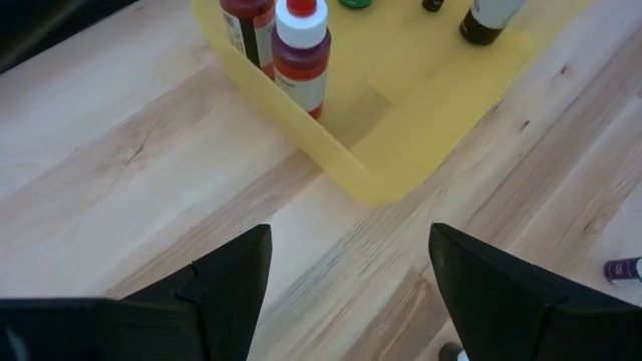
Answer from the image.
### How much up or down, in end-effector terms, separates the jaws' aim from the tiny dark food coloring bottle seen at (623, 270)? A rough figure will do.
Moving 8 cm down aligns it.

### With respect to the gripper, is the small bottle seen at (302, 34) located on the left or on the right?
Left!

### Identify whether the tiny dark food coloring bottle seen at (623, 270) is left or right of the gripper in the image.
Confirmed: right.

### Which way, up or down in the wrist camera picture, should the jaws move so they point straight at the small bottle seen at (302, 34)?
It's up.

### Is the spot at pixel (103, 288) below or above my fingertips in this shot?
In the shot, the spot at pixel (103, 288) is below the fingertips.

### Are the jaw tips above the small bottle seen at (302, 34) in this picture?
No.

